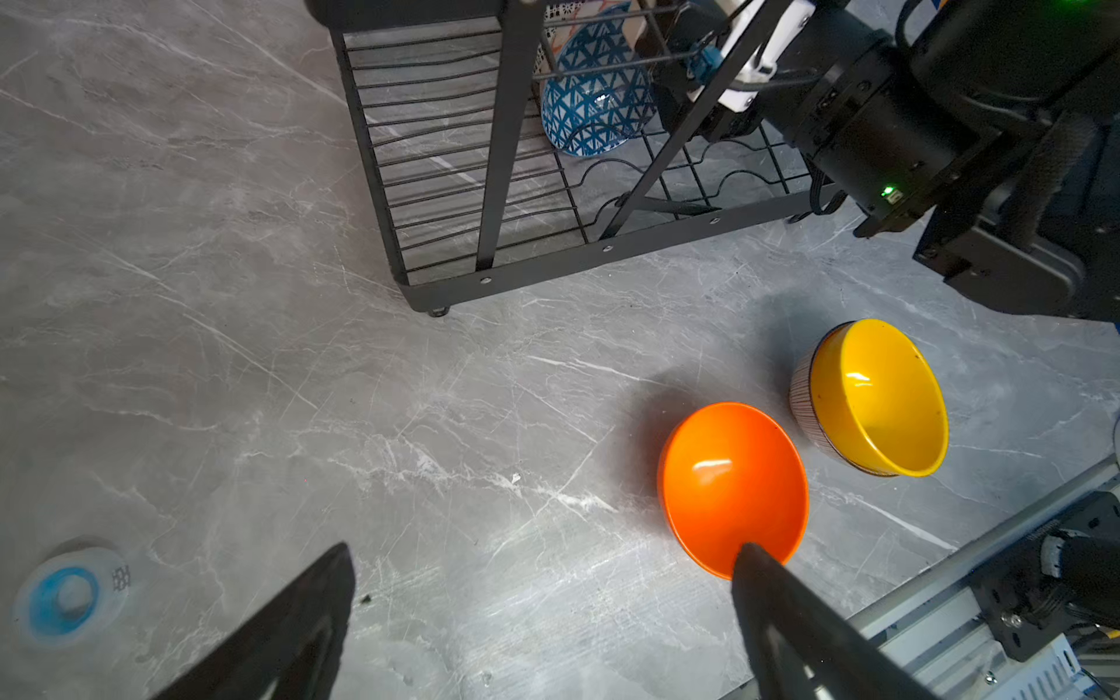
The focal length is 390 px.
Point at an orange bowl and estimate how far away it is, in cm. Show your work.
Location: (732, 485)
Edges: (663, 508), (803, 468)
Span in the image = √((803 - 663)² + (508 - 468)²) = 146 px
True span ≈ 10.7 cm
Depth = focal length · true span / span in the image = 390 · 10.7 / 146 = 28.6 cm
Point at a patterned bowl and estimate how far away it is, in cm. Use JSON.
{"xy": [597, 108], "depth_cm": 36.1}
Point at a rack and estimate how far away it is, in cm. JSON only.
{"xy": [499, 214], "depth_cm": 20.8}
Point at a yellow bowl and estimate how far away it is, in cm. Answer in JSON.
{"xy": [877, 392], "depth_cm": 33.1}
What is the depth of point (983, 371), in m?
0.403
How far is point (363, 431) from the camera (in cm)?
29.3
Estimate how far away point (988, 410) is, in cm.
39.4
